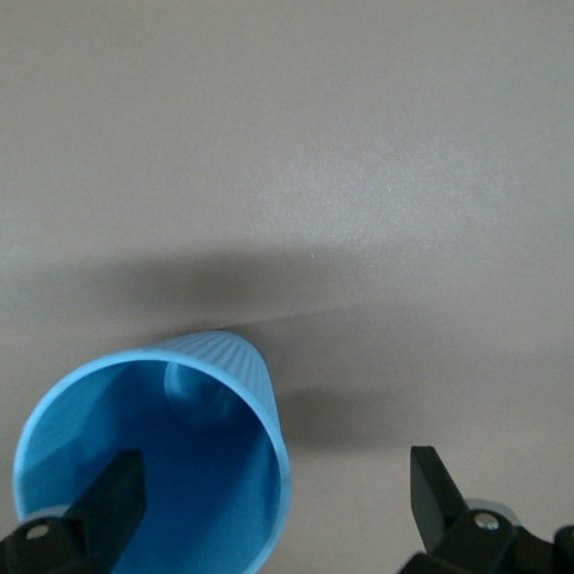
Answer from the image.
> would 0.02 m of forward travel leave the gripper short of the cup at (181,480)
Yep
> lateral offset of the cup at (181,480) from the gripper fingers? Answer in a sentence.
Centering the tool tip on the cup at (181,480) calls for a sideways translation of 0.044 m to the left.
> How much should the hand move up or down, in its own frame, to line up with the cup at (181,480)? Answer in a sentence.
The gripper's vertical error to the cup at (181,480), expressed in its own frame, is 0.028 m down.
